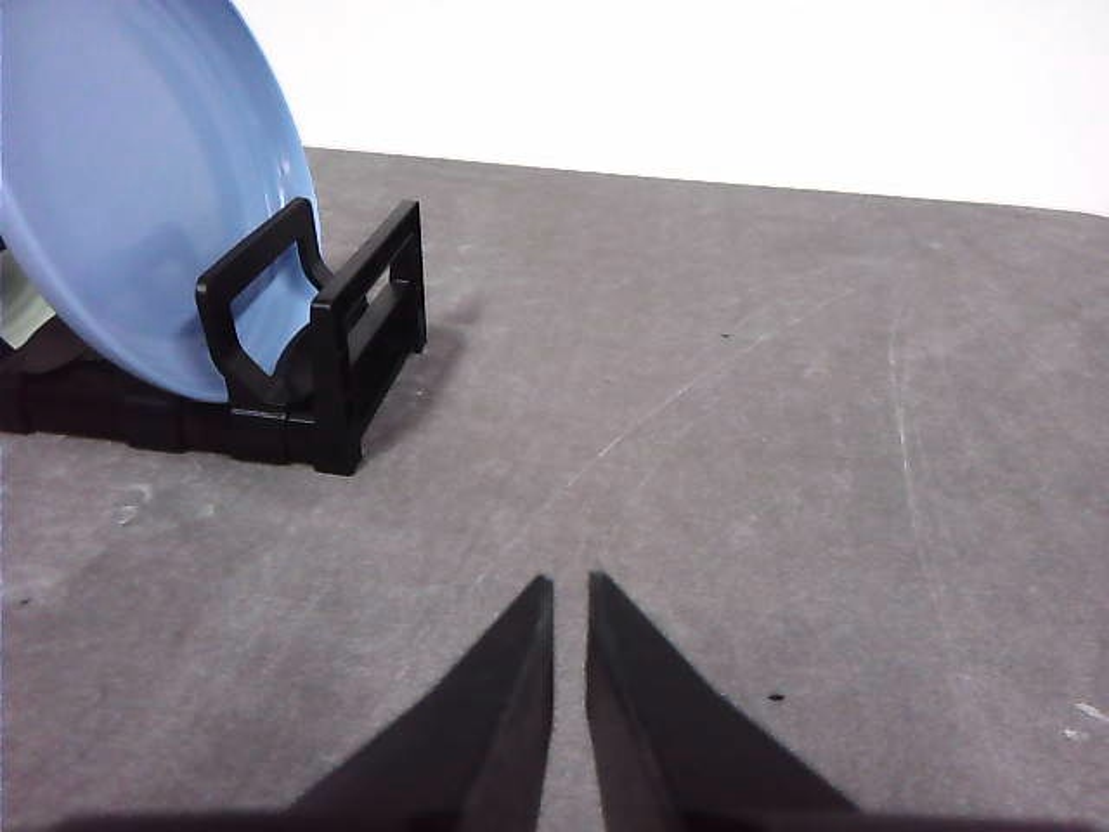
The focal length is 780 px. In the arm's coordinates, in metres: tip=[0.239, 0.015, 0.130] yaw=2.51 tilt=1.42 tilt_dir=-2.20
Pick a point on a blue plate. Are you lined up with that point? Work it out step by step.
Blue plate: at (137, 193)
Spot straight below the gripper: below the image
Error right in the image ≈ -0.180 m
Error up in the image ≈ 0.235 m
Image right, in the arm's axes = (cos(yaw), sin(yaw)) = (cos(2.51), sin(2.51)) = (-0.807, 0.590)
Image up, in the arm's axes = (-sin(yaw), cos(yaw)) = (-0.590, -0.807)
Move = error right × image right + error up × image up = -0.180 × (-0.807, 0.590) + 0.235 × (-0.590, -0.807) = (0.007, -0.296) m
Goal = tip + move = (0.239, 0.015) + (0.007, -0.296) = (0.246, -0.281) m
Distance to move = √(0.007² + (-0.296)²) = 0.296 m
Lined up (within 0.02 m)? 0.296 ≥ 0.02, so no
